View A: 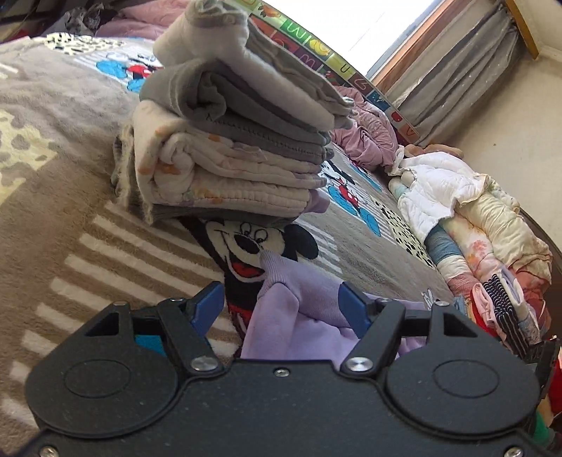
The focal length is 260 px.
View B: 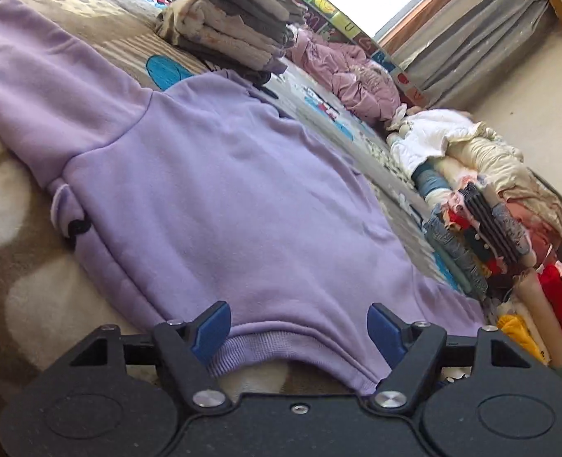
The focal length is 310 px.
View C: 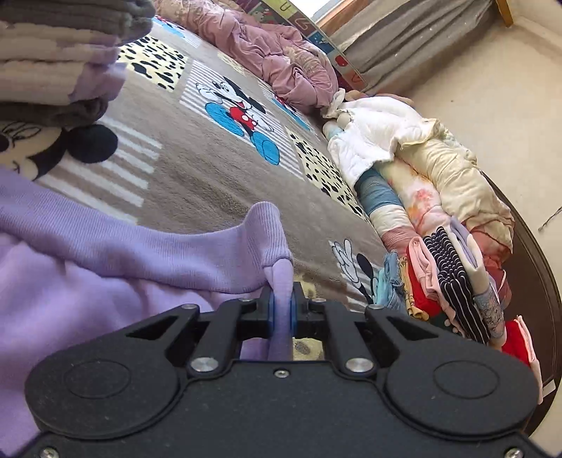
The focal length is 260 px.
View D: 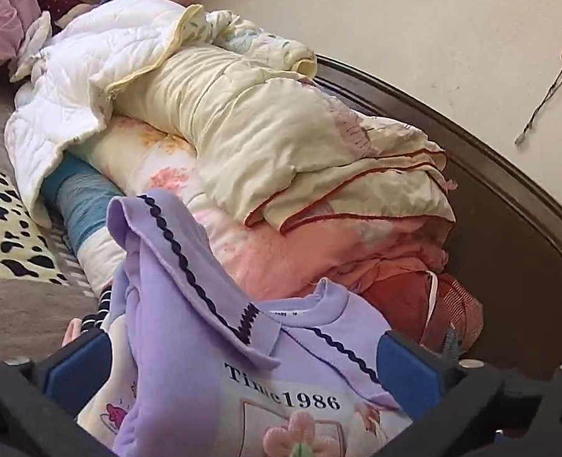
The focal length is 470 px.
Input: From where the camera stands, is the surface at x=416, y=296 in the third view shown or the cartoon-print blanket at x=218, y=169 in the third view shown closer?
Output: the cartoon-print blanket at x=218, y=169 in the third view shown
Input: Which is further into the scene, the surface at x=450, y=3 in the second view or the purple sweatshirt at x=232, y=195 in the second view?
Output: the surface at x=450, y=3 in the second view
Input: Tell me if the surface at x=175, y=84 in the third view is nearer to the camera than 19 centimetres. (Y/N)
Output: N
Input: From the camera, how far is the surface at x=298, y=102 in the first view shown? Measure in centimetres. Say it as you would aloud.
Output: twenty-two centimetres
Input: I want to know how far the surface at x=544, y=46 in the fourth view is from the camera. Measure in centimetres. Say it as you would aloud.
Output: ninety-five centimetres
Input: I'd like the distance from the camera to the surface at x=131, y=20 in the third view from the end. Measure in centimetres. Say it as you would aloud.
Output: thirty-eight centimetres
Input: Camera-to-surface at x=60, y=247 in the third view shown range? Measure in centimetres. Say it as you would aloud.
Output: eleven centimetres
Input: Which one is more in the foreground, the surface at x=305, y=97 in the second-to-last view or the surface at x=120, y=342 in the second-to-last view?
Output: the surface at x=120, y=342 in the second-to-last view
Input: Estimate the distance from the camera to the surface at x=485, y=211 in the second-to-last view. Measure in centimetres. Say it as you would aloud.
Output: fifty-eight centimetres
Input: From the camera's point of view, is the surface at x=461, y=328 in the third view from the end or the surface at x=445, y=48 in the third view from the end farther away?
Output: the surface at x=445, y=48 in the third view from the end
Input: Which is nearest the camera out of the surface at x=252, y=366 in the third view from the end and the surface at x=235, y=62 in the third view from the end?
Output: the surface at x=252, y=366 in the third view from the end
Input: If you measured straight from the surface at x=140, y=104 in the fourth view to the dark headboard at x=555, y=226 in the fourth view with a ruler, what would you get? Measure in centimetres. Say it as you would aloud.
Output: eighty-three centimetres
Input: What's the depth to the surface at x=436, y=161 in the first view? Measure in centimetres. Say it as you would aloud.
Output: one hundred fifteen centimetres
